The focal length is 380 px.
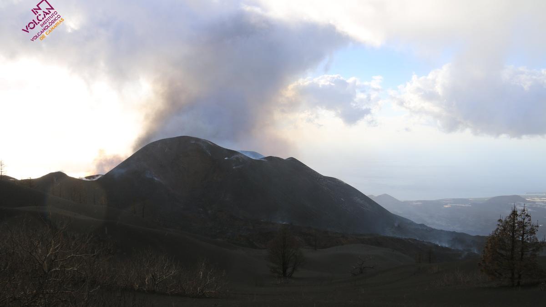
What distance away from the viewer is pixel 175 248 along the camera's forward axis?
45.7m

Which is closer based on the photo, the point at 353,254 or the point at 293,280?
the point at 293,280

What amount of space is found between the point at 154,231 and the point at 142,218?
86.5 feet

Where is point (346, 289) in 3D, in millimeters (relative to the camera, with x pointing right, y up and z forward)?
(5580, -10301, 29016)

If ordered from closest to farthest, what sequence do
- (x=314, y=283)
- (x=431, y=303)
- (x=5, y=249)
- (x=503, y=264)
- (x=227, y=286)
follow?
(x=5, y=249) < (x=431, y=303) < (x=503, y=264) < (x=227, y=286) < (x=314, y=283)

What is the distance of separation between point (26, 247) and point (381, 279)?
31172mm

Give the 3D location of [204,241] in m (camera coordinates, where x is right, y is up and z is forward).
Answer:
(-10.89, -14.05, 61.53)

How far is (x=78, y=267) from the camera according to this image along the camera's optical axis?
49.4 ft

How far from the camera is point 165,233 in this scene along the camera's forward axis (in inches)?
1943

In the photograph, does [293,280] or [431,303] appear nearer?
[431,303]

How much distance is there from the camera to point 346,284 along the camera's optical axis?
117 ft

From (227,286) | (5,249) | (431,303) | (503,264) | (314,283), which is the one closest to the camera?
(5,249)

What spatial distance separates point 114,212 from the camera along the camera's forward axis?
68.9 metres

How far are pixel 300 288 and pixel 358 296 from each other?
11.3 meters

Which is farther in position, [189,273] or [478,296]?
[189,273]

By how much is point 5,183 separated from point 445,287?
7631 cm

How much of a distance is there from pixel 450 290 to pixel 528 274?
427 centimetres

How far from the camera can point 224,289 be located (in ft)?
94.9

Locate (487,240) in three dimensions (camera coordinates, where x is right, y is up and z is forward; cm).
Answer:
(1294, -526, 2314)

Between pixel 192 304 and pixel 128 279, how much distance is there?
5.45 metres

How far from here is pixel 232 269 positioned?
1789 inches

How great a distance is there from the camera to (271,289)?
105ft

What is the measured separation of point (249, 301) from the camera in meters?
18.5
